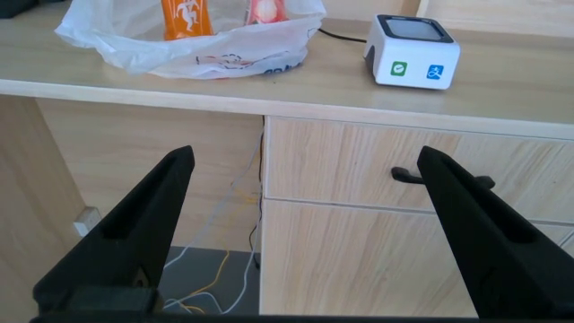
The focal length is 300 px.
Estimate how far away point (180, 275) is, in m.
1.117
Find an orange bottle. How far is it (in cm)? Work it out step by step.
Position in the image: (188, 23)
Edges: (165, 20), (208, 16)
Size in the image = √((208 - 165)² + (20 - 16)²) = 43 px
Real size ≈ 5.4 cm
Distance = focal length × real size / size in the image = 300 × 5.4 / 43 = 37.7 cm
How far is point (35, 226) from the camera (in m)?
0.916
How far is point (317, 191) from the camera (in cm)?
40.4
